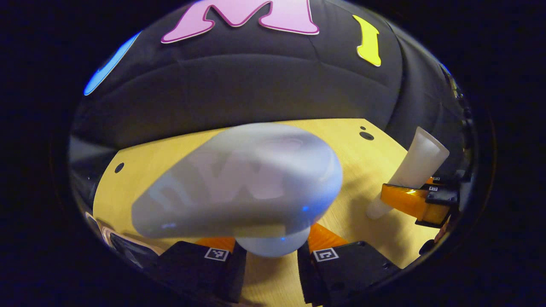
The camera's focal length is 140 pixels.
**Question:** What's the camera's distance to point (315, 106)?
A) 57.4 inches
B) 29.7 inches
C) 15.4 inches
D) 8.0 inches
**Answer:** C)

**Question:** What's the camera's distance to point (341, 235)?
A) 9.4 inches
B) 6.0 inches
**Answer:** B)

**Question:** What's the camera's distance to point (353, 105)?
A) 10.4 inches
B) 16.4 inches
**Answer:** B)

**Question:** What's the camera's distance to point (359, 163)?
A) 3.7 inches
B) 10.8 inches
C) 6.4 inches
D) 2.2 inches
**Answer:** B)

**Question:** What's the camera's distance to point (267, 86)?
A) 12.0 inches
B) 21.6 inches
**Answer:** A)

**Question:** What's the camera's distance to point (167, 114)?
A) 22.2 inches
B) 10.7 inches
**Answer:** B)

